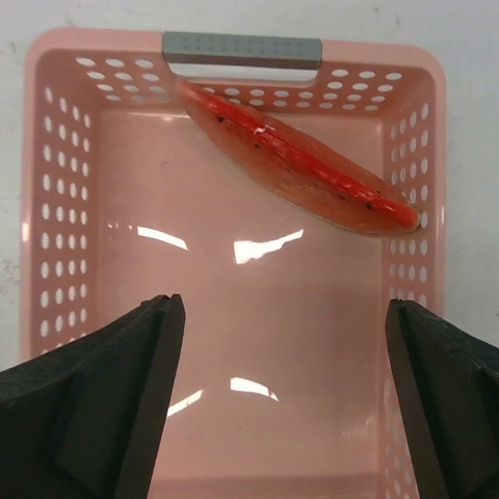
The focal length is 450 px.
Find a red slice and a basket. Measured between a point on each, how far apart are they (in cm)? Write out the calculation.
Red slice: pixel (281, 156), depth: about 25.4 cm
Basket: pixel (150, 222), depth: about 29.8 cm
Difference across the image: about 9.4 cm
Depth difference = 29.8 - 25.4 = 4.4 cm
Distance = sqrt(difference across the image^2 + depth difference^2) = sqrt(9.4^2 + 4.4^2) = 10.4 cm
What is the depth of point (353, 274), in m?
0.311
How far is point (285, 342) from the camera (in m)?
0.307
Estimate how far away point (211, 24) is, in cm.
30.3
